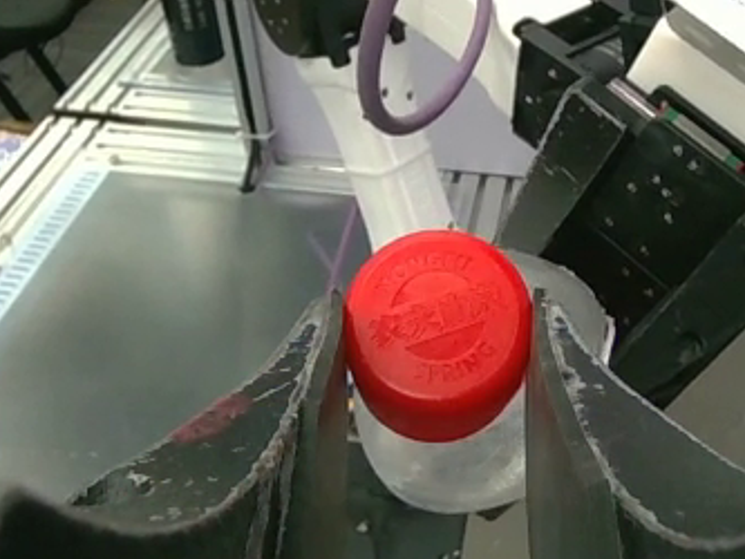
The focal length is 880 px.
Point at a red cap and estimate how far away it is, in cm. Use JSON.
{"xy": [439, 305], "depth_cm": 13.6}
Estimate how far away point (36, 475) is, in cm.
69.8
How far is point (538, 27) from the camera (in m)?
0.397
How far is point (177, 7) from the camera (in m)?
1.104
